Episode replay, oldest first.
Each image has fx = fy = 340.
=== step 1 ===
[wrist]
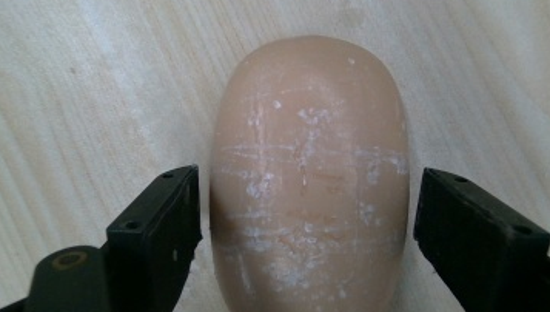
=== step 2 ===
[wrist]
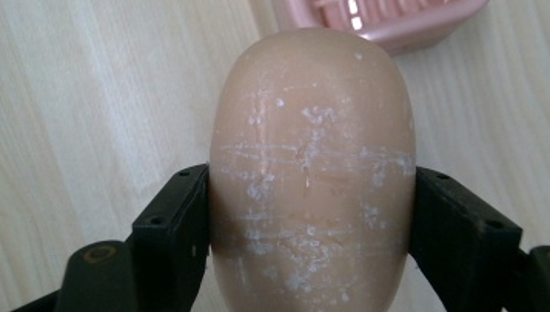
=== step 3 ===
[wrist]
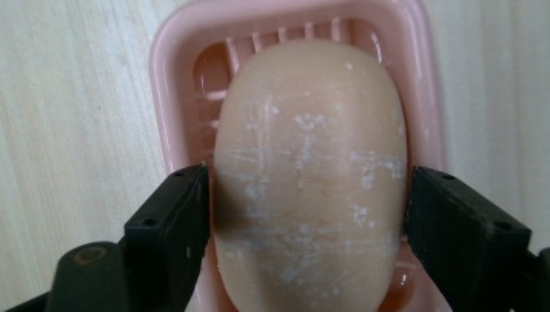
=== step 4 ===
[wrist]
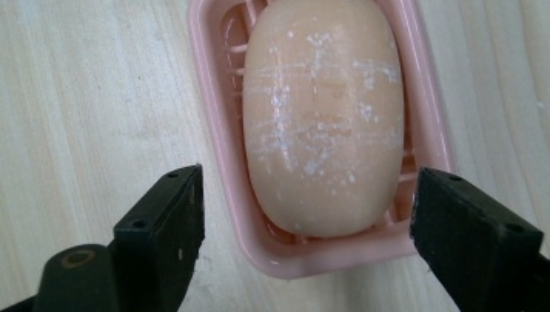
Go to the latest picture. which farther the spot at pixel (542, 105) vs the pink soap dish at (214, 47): the spot at pixel (542, 105)
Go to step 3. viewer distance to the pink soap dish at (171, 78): 99 mm
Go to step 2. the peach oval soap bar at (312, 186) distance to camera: 76 mm
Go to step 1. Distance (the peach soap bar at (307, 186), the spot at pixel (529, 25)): 101 mm
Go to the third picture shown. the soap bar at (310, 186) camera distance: 91 mm
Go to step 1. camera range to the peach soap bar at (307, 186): 76 mm
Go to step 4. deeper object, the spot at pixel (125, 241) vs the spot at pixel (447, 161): the spot at pixel (447, 161)
